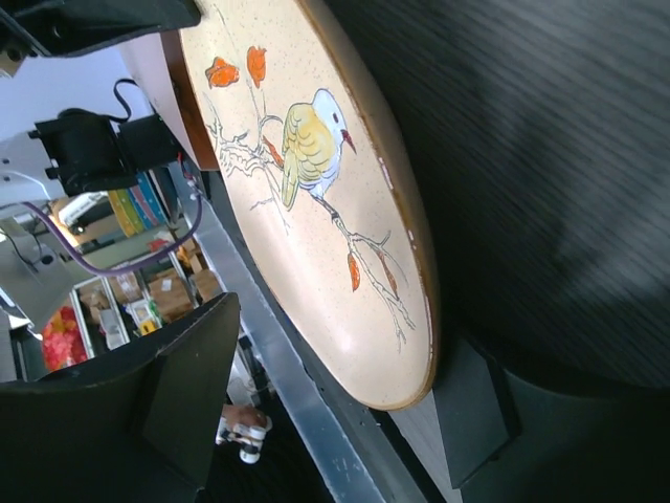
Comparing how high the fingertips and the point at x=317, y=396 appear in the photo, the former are higher.
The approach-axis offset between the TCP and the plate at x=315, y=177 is 52 mm.
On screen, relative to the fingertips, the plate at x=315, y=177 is higher.
